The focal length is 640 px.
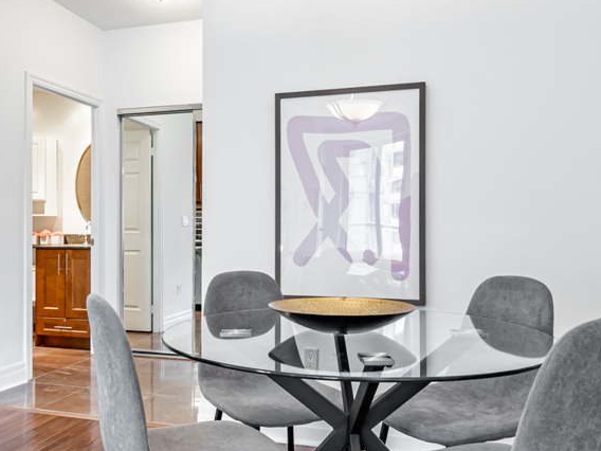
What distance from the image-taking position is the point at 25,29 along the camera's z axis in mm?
4298

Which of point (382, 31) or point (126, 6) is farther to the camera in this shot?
point (126, 6)

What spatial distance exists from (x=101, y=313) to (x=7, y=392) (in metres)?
3.11

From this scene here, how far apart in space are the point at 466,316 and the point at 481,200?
29.9 inches

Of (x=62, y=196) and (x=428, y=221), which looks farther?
(x=62, y=196)

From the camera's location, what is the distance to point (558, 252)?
2863 millimetres

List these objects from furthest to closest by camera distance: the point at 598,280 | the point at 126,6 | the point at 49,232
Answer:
the point at 49,232 > the point at 126,6 > the point at 598,280

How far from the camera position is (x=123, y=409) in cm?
139

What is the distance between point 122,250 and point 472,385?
3671 mm

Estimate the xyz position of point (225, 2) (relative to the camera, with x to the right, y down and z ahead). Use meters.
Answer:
(-0.39, -1.15, 3.32)

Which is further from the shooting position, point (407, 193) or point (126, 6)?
point (126, 6)

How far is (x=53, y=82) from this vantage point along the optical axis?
4.58 m

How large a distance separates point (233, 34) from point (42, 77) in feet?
6.18

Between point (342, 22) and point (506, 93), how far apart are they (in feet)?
2.76

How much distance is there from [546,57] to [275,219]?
1415mm

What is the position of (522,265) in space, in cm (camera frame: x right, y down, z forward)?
(97, 18, 290)

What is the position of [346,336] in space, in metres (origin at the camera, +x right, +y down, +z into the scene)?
(0.13, 0.33, 1.94)

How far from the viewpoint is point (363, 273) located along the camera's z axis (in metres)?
3.06

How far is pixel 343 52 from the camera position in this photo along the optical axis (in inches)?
124

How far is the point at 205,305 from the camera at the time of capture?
8.28 feet

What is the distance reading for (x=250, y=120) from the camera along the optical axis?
3.27m

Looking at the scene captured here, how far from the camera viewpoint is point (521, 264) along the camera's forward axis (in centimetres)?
290

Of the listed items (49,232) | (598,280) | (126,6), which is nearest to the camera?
(598,280)
